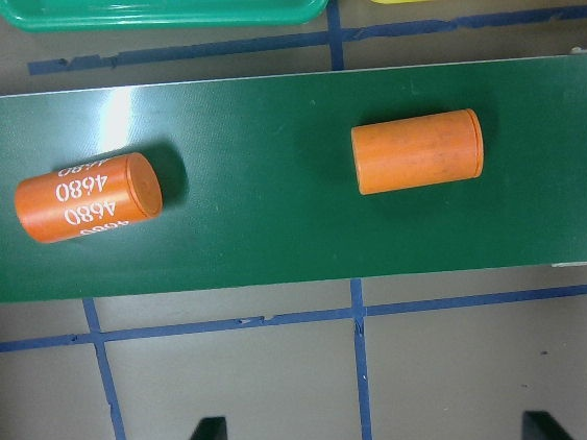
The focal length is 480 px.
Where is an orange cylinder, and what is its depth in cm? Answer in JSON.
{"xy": [109, 193], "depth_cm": 31.7}
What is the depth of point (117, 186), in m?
0.32
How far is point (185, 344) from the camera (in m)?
0.46
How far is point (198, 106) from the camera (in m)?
0.34
